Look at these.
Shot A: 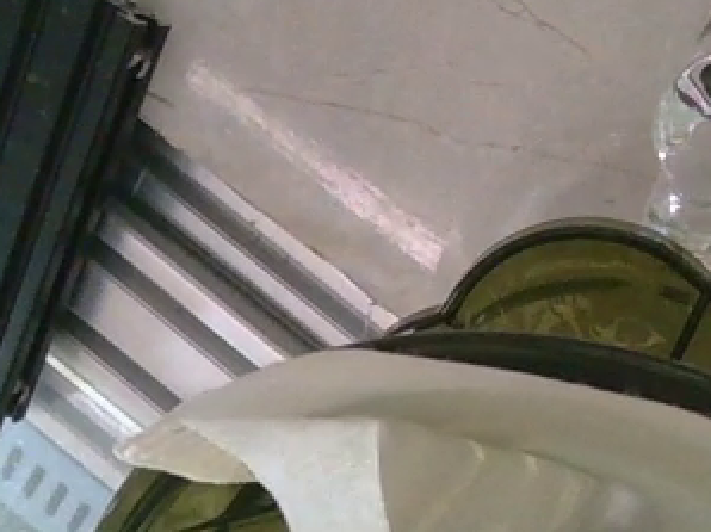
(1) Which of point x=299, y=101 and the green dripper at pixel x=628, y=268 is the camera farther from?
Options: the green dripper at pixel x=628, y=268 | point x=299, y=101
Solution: point x=299, y=101
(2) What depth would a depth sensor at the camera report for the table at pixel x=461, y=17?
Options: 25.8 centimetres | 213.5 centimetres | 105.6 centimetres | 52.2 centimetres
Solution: 25.8 centimetres
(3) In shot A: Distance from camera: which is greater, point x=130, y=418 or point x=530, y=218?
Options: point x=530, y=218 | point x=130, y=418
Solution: point x=130, y=418
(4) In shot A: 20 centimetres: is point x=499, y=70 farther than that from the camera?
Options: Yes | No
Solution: Yes
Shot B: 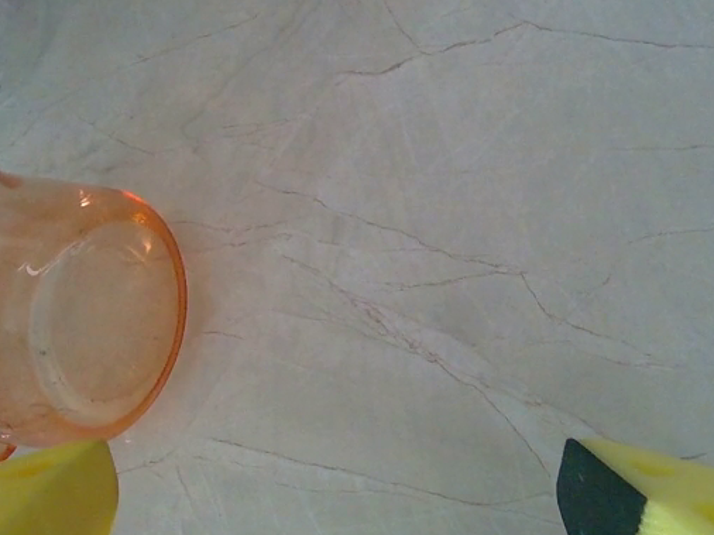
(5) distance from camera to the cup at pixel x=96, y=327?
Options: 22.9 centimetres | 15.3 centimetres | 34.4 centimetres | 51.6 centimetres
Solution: 22.9 centimetres
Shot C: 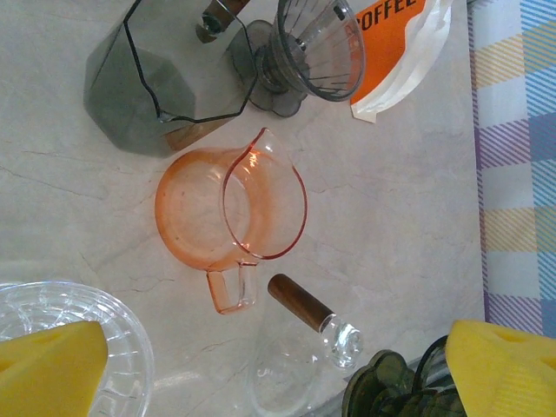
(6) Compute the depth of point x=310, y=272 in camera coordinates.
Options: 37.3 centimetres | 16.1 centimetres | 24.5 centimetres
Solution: 37.3 centimetres
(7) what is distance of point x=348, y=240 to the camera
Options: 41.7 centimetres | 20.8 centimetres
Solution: 41.7 centimetres
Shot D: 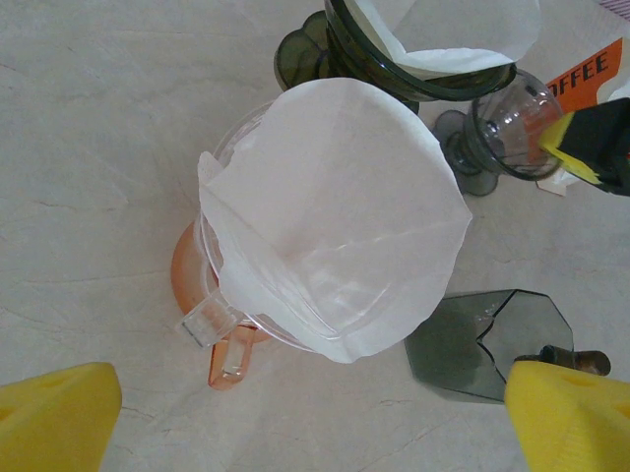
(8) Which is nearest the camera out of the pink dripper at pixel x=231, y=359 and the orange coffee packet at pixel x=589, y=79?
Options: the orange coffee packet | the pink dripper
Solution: the pink dripper
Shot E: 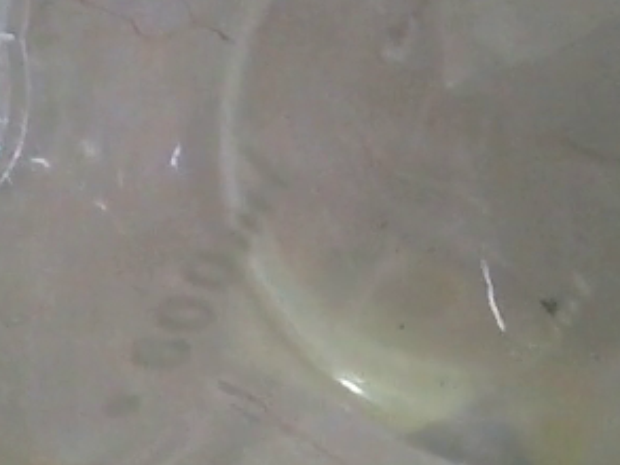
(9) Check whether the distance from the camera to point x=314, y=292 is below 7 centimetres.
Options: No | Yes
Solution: No
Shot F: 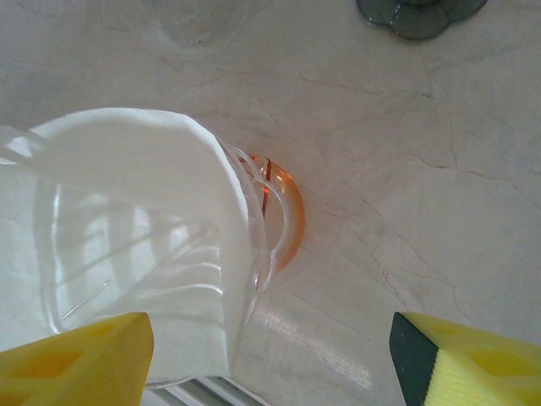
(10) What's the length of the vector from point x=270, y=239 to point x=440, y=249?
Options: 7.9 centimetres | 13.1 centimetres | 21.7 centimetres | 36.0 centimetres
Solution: 13.1 centimetres
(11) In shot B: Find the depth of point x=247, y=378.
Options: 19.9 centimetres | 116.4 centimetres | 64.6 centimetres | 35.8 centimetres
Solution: 19.9 centimetres
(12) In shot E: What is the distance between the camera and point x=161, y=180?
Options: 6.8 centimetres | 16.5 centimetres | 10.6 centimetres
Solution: 16.5 centimetres
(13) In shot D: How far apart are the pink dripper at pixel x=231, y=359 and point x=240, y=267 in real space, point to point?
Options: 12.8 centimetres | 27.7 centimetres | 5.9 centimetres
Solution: 12.8 centimetres
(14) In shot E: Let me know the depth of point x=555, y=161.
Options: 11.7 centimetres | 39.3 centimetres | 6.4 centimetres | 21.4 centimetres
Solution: 11.7 centimetres
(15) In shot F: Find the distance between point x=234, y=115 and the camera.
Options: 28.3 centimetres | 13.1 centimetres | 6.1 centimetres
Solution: 28.3 centimetres
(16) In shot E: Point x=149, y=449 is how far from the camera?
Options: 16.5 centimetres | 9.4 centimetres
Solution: 16.5 centimetres
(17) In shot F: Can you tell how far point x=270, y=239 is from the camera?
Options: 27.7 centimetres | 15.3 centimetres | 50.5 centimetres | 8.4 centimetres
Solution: 27.7 centimetres
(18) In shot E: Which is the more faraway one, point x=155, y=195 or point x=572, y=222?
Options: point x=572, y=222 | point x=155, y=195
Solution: point x=155, y=195
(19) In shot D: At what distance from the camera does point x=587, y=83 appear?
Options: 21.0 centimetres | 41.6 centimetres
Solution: 41.6 centimetres
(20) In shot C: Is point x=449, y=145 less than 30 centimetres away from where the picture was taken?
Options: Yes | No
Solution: No
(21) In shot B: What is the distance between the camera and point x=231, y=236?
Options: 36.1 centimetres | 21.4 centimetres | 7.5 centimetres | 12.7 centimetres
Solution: 21.4 centimetres
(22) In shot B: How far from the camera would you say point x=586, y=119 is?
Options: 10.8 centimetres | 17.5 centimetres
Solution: 17.5 centimetres
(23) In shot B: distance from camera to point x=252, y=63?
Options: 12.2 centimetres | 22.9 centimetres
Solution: 22.9 centimetres
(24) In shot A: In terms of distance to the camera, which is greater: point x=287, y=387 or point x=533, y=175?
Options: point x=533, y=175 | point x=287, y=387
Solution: point x=533, y=175
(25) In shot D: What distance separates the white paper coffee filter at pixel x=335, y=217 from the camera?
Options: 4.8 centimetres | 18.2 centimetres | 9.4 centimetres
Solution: 18.2 centimetres
